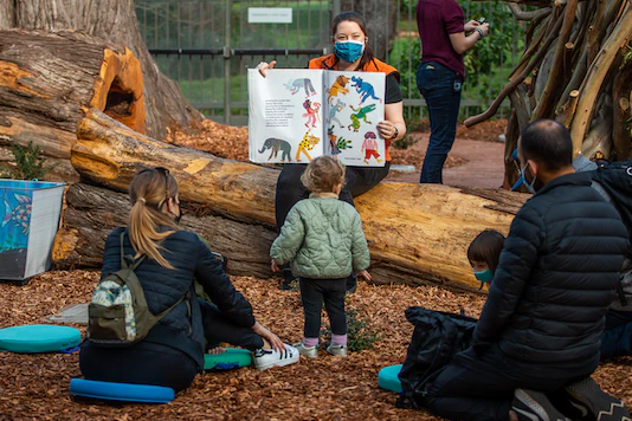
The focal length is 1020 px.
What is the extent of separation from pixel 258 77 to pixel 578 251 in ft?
7.75

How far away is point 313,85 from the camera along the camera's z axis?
5683 millimetres

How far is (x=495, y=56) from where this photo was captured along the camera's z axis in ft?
51.5

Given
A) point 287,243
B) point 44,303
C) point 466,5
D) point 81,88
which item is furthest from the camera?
point 466,5

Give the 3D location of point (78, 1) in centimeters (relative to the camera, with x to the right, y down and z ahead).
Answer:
(-246, -216, 1037)

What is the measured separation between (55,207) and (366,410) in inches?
125

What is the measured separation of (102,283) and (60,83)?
193 inches

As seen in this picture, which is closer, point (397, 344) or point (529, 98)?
point (397, 344)

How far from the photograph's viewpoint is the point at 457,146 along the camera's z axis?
42.7ft

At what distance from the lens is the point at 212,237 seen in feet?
21.3

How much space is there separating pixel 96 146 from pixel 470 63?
32.7 ft

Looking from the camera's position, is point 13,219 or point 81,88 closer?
point 13,219

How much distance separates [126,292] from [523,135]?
1713 millimetres

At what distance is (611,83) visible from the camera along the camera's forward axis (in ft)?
22.3

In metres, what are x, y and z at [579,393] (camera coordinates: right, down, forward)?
(1.02, 0.71, 4.03)

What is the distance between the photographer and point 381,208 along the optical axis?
20.5ft

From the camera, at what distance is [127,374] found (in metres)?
4.29

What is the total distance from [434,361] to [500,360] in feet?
1.38

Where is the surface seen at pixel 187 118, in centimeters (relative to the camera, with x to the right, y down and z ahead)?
(-153, -109, 1201)

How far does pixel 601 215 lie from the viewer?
12.9 feet

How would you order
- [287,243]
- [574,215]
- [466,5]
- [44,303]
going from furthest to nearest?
[466,5]
[44,303]
[287,243]
[574,215]

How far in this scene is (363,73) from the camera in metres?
5.69

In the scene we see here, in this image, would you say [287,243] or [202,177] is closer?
[287,243]
